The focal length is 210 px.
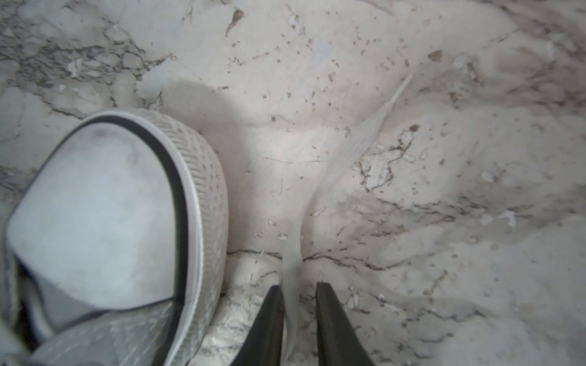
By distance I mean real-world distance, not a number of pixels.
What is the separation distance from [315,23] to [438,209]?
4.25 inches

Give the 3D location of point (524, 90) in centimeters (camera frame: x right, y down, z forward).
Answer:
(11.1, -4.1, 9.9)

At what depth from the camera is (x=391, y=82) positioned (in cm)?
10.3

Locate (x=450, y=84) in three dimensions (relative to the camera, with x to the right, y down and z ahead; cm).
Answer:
(7.7, -4.5, 10.1)

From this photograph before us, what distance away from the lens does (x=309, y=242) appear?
3.98 inches

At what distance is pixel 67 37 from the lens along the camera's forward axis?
0.117m

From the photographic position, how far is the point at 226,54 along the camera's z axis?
0.362ft

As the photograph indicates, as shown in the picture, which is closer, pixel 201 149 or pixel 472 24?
pixel 201 149

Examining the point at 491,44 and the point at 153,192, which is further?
the point at 491,44

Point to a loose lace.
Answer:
(348, 152)

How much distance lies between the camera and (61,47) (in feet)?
0.384

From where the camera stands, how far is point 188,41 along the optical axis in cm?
11.2

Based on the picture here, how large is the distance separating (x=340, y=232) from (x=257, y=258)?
0.043 meters

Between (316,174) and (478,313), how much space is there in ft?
0.311

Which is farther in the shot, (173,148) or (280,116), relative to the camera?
(280,116)

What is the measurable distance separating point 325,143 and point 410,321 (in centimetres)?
8.8

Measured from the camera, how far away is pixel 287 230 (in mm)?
102

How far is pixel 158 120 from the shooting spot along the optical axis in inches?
2.89
